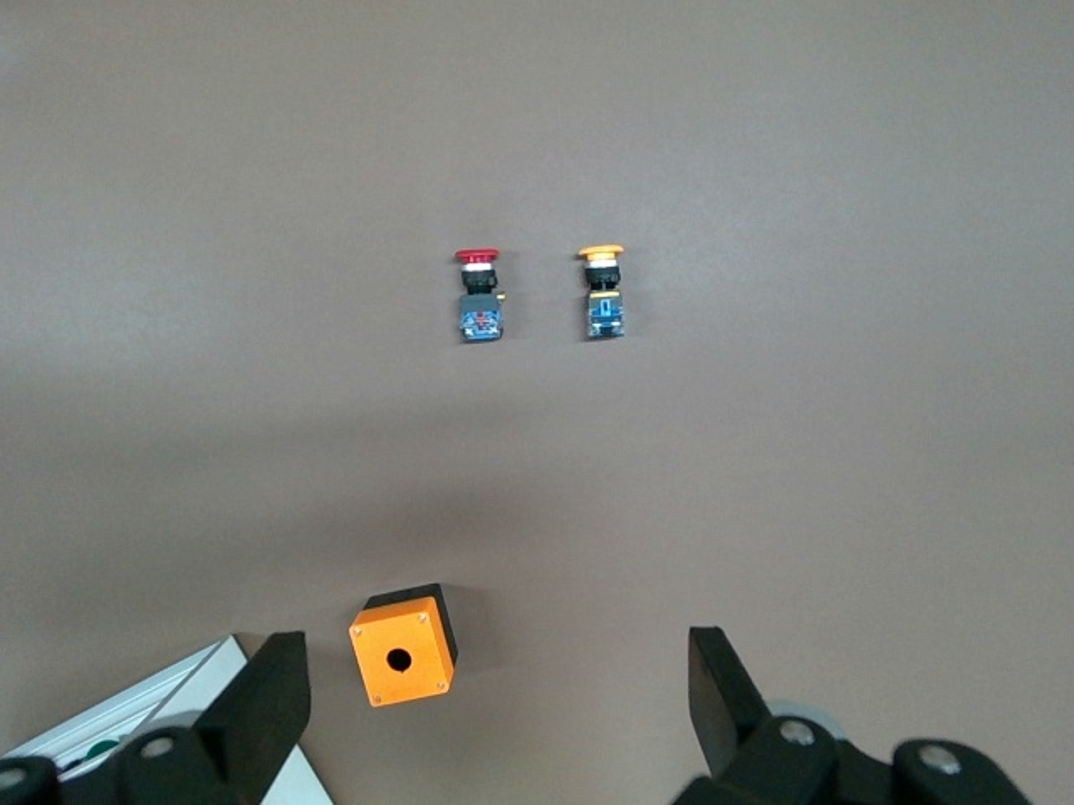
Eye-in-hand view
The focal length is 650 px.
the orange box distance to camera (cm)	57
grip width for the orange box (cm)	8
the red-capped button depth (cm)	55
